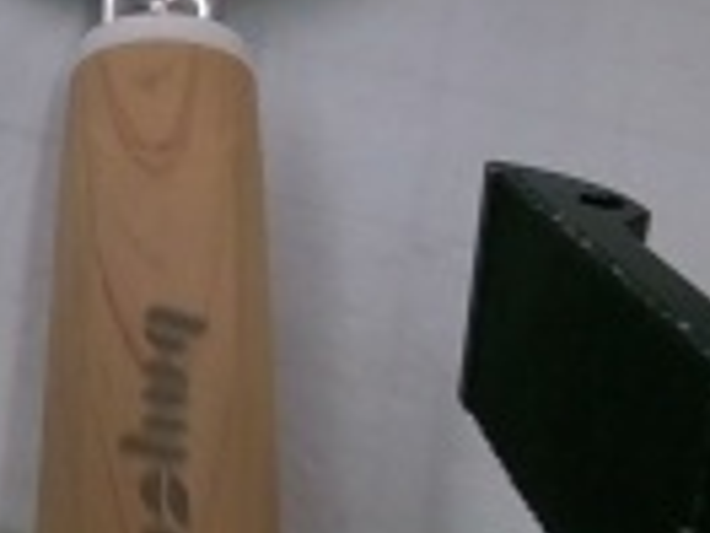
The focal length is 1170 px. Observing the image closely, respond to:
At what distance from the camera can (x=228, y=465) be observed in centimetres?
11.0

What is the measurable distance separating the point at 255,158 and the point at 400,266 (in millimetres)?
27

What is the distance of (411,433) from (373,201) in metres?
0.028

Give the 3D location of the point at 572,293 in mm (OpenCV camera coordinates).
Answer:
(15, 2, 90)

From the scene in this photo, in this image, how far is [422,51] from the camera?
15.5 centimetres

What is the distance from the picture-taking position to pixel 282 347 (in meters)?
0.138

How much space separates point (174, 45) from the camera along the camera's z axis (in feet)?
0.415

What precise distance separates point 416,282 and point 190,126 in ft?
0.121

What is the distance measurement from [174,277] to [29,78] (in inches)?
1.59

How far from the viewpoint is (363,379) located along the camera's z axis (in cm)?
14.0

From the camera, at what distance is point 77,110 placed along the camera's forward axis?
12.5cm

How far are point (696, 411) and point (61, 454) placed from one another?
0.059 metres

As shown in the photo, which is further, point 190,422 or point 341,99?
point 341,99

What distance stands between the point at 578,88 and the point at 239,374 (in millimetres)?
68

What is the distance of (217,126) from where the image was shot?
12.4cm

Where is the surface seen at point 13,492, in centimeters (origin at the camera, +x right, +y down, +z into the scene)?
(-3.7, 2.5, 12.5)

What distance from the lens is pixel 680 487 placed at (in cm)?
7.9

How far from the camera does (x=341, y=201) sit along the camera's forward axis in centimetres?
14.6

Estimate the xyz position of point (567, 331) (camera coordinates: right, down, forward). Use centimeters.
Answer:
(1.5, 0.5, 9.1)
